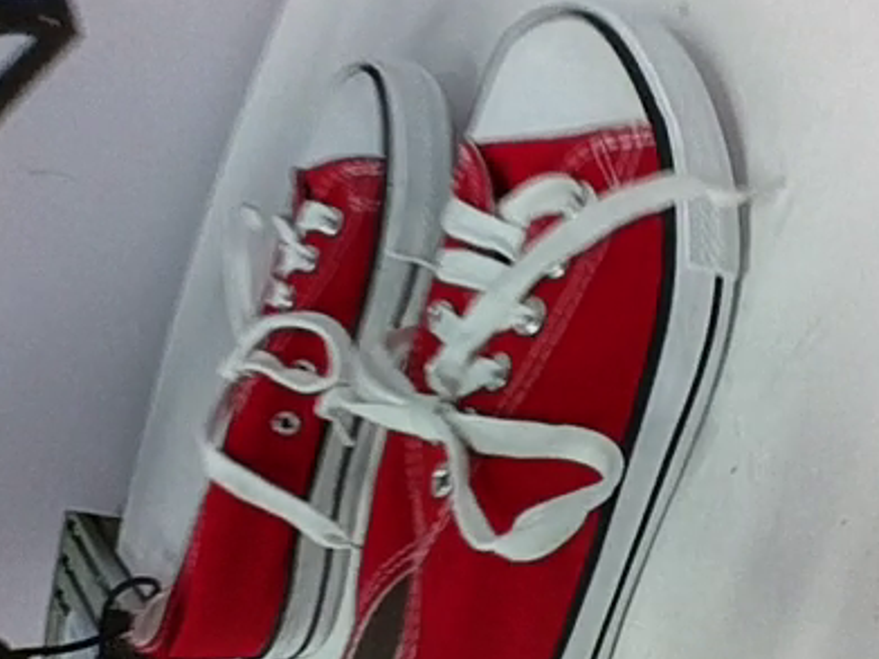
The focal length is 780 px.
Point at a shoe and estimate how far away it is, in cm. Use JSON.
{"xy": [545, 410], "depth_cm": 18.5}
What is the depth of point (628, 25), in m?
0.197
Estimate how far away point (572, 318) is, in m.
0.186
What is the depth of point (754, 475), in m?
0.190
